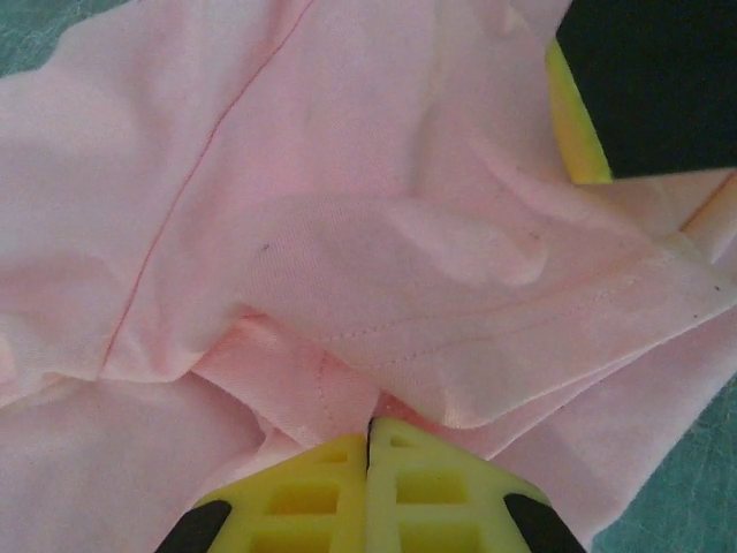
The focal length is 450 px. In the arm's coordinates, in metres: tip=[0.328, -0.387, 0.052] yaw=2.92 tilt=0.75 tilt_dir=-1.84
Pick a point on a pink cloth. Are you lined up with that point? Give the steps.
Pink cloth: pixel (295, 219)
Where the gripper would land if lowered vertically: (366, 440)
Gap right in the picture ~ -0.019 m
Gap up in the picture ~ 0.056 m
Picture right, in the arm's axes = (cos(yaw), sin(yaw)) = (cos(2.92), sin(2.92)) = (-0.976, 0.220)
Picture up, in the arm's axes = (-sin(yaw), cos(yaw)) = (-0.220, -0.976)
Move = gap right * picture right + gap up * picture up = -0.019 * (-0.976, 0.220) + 0.056 * (-0.220, -0.976) = (0.006, -0.059) m
Goal = tip + move = (0.328, -0.387) + (0.006, -0.059) = (0.334, -0.446) m
Distance to move = sqrt(0.006**2 + (-0.059)**2) = 0.059 m
Lined up (within 0.02 m)? 0.059 >= 0.02, so no
